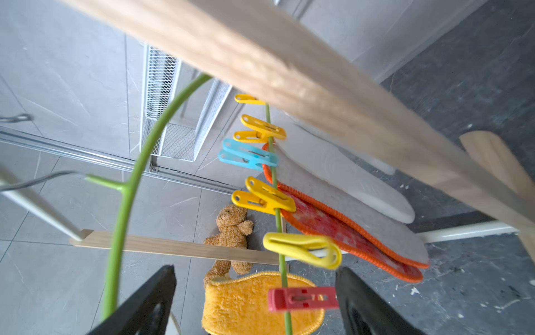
Cam-frame fingertip up/down to face the red clip at [287, 299]: down
the red clip at [287, 299] lateral side vs the fingertips: right
the yellow clip at [294, 246] left-right offset from the jaws: 1 inch right
